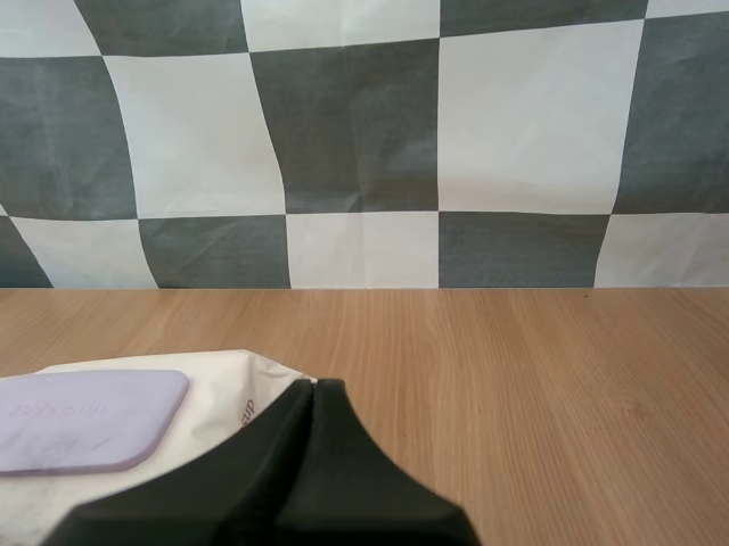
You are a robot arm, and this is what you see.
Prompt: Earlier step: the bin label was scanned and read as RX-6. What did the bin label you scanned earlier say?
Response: The bin label said RX-6.

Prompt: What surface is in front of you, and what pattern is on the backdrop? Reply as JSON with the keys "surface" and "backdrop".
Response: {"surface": "wood-grain tabletop", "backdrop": "checkered"}

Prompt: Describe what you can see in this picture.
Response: A flat lilac item with rounded corners rests on a cream-coloured bag-like item on a wood-grain table, with dark gripper fingers in the foreground and a grey and white checkered backdrop behind.

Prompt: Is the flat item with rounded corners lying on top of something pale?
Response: Yes, it is.

Prompt: Which object lies further away from the lens, pixel (500, 17) or the lilac lid at pixel (85, 420)? Use a full sentence.
Response: Given pixel (500, 17) and the lilac lid at pixel (85, 420), the farther one from the lens is pixel (500, 17).

